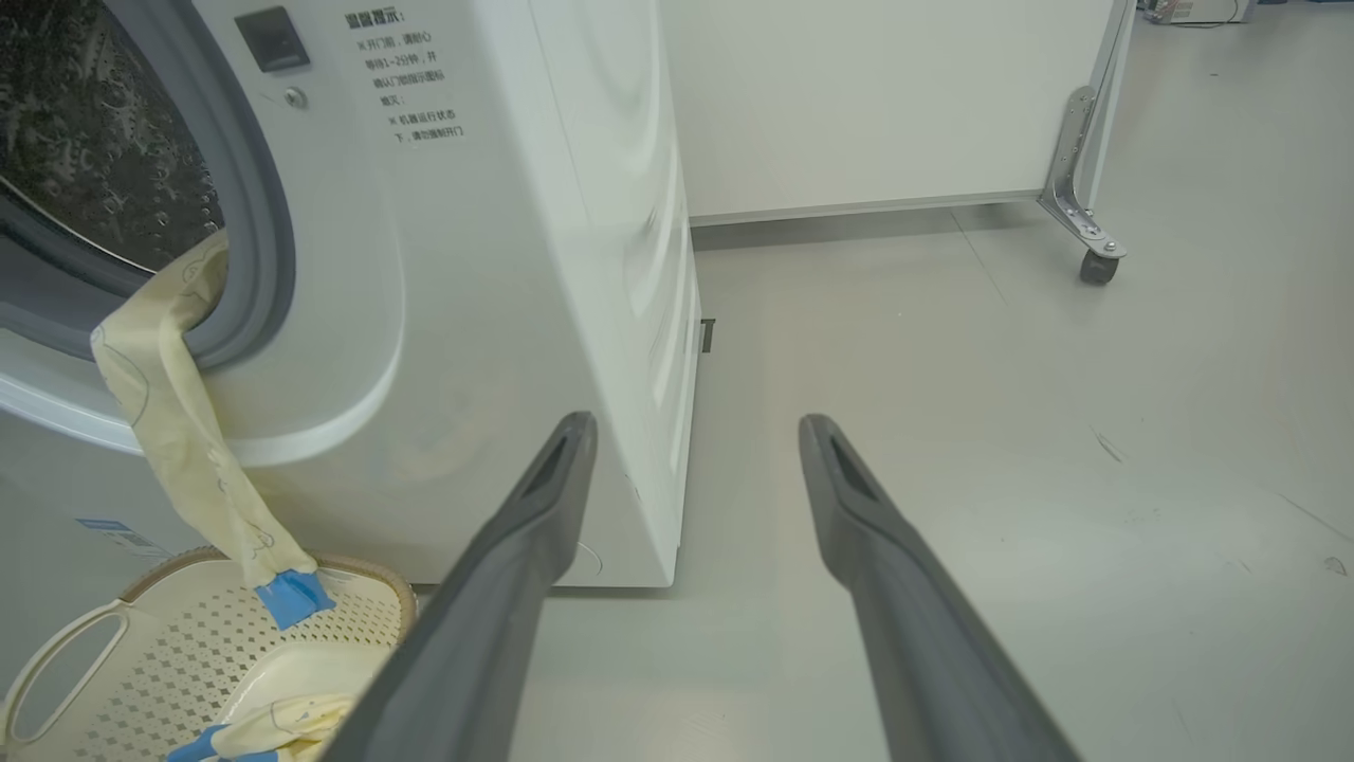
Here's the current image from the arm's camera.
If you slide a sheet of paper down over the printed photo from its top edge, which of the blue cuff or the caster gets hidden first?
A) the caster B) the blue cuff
A)
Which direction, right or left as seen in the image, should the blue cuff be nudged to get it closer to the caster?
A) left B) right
B)
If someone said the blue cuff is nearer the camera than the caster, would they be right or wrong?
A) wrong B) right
B)
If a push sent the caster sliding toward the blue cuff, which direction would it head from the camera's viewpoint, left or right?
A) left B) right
A)
